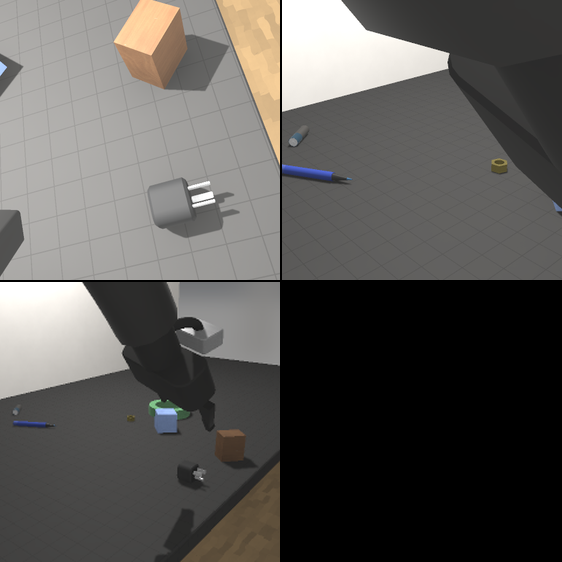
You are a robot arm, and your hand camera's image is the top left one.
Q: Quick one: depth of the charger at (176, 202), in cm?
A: 20.5 centimeters or so.
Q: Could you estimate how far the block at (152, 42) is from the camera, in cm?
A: The camera is 22.7 centimeters from the block at (152, 42).
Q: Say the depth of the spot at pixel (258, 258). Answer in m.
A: I'd estimate 0.208 meters.
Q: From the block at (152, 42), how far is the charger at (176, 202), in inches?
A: Straight line: 4.6 inches.
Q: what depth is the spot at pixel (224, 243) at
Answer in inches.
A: That's 8.5 inches.
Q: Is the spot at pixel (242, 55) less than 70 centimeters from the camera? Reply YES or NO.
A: NO
